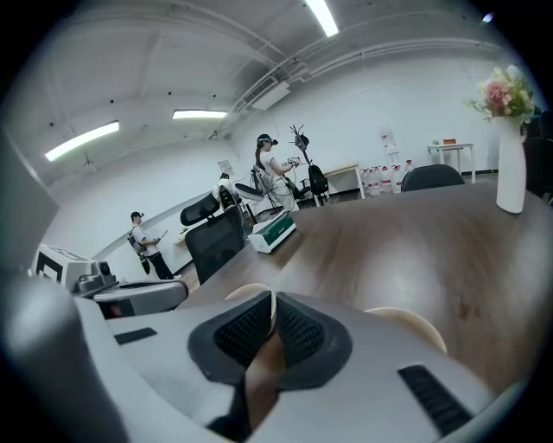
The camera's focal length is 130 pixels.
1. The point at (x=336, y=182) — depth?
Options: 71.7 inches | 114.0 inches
114.0 inches
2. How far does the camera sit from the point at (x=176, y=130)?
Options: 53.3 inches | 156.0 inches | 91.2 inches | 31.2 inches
91.2 inches
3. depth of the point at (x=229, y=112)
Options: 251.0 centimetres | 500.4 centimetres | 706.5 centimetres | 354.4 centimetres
251.0 centimetres
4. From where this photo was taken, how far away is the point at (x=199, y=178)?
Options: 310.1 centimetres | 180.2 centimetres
310.1 centimetres
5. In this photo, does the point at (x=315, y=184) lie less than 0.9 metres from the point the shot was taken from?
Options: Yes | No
No
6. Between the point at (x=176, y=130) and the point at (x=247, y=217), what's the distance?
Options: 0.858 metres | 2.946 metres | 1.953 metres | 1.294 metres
2.946 metres
